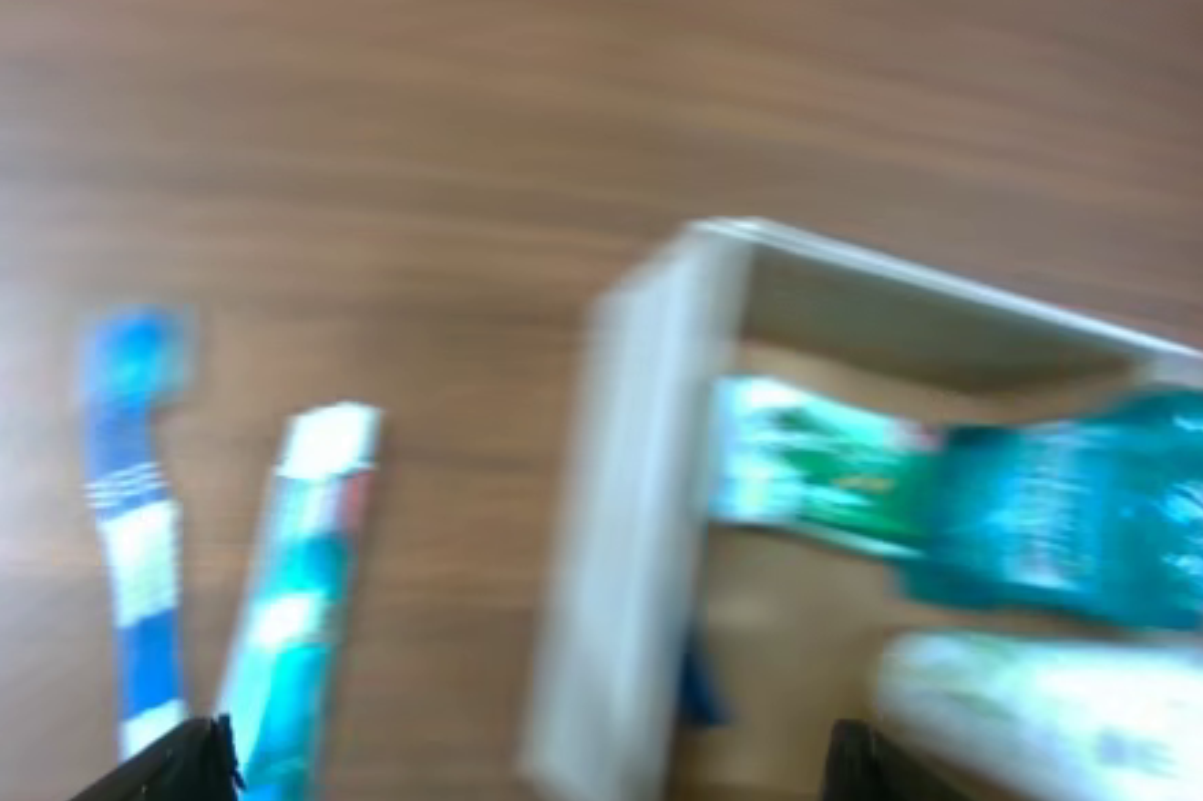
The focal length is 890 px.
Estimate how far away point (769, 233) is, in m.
0.27
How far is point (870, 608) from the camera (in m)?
0.38
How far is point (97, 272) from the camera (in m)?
0.32
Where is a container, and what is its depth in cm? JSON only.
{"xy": [616, 556], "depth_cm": 27.6}
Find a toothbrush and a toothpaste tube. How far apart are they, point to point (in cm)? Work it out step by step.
Toothbrush: pixel (138, 539), depth ~ 31.4 cm
Toothpaste tube: pixel (302, 611), depth ~ 31.6 cm
Offset across the image ~ 6.3 cm
Depth offset = 31.6 - 31.4 = 0.2 cm
Straight-line distance = sqrt(offset across the image**2 + depth offset**2) = sqrt(6.3**2 + 0.2**2) = 6.3 cm
